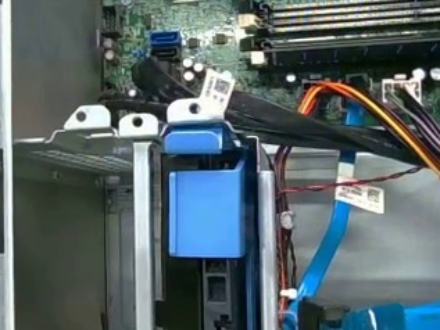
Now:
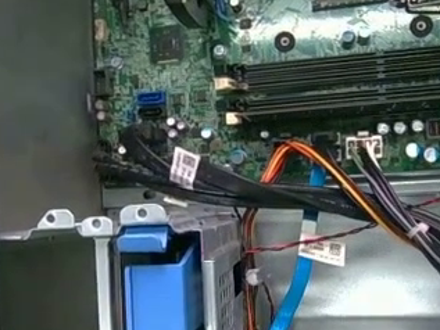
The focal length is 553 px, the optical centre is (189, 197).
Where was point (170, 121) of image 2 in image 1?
[186, 62]
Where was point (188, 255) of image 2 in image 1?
[241, 165]
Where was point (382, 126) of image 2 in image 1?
[418, 72]
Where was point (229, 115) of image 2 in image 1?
[255, 54]
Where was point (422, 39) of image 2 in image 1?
out of view
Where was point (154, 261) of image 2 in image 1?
[204, 167]
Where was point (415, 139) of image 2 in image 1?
out of view
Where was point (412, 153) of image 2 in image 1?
out of view
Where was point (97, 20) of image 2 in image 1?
out of view
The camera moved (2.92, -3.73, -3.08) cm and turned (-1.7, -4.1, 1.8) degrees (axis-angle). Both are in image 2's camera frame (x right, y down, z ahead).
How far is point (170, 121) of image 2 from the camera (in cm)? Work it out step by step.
In image 1: (186, 62)
Lens distortion: small
Without the rotation = (186, 62) rotated by (1.7, 4.1, -1.8) degrees = (221, 44)
Shift in y = 44 - 121 = -77 px
Pixels from centre = 44 - 197 = -153 px
Depth = (focal length * move down - pixels from centre * move ahead) / shift = (553 * (-3.73) - (-153) * (-3.08)) / (-77) = (-2062.69 - 471.24) / (-77) = -2533.93 / (-77) = 32.9 cm
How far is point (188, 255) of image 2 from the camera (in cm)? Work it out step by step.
In image 1: (241, 165)
Lens distortion: small
Without the rotation = (241, 165) rotated by (1.7, 4.1, -1.8) degrees = (280, 146)
Shift in y = 146 - 255 = -109 px
Pixels from centre = 146 - 197 = -51 px
Depth = (focal length * move down - pixels from centre * move ahead) / shift = (553 * (-3.73) - (-51) * (-3.08)) / (-109) = (-2062.69 - 157.08) / (-109) = -2219.77 / (-109) = 20.4 cm
